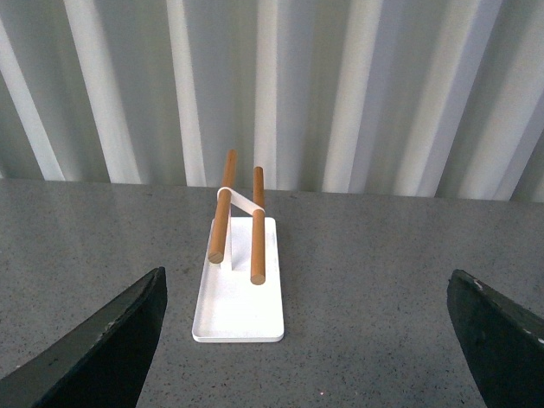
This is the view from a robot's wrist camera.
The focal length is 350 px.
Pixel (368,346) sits 40 centimeters from the camera.
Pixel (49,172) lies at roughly 71 centimeters from the camera.
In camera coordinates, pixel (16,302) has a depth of 44 centimeters.
